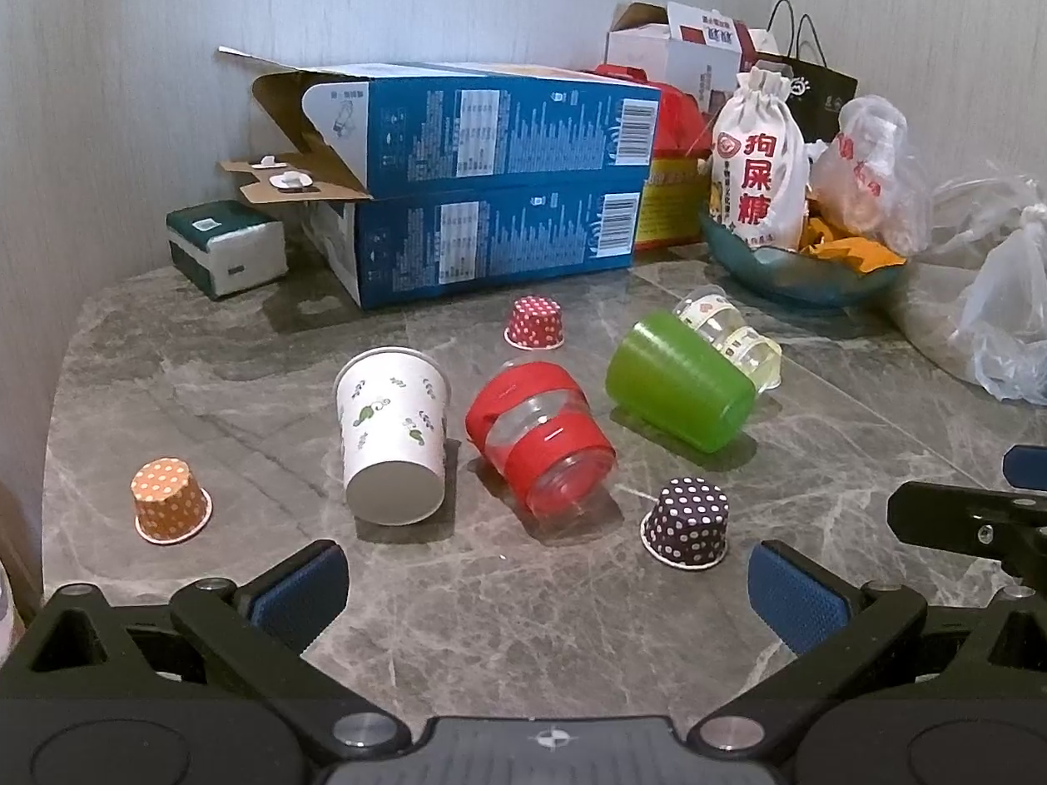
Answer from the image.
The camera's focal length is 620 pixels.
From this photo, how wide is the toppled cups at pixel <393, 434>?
0.058 meters
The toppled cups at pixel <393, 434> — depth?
0.312 meters
